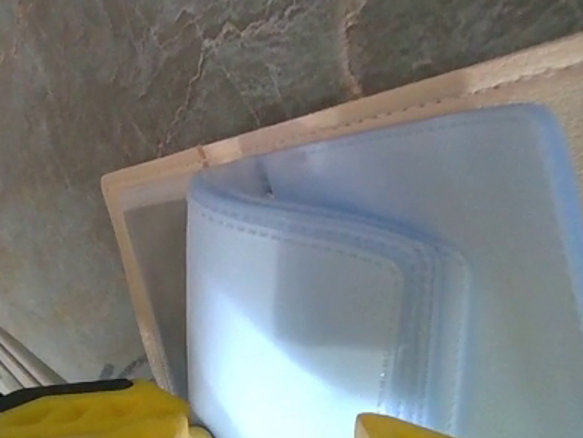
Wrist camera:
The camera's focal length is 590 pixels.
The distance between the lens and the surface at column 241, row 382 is 11.2 centimeters.
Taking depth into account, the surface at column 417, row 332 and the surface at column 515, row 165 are 3.0 centimeters apart.
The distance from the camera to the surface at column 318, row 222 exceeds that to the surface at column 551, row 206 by 2.3 centimeters.
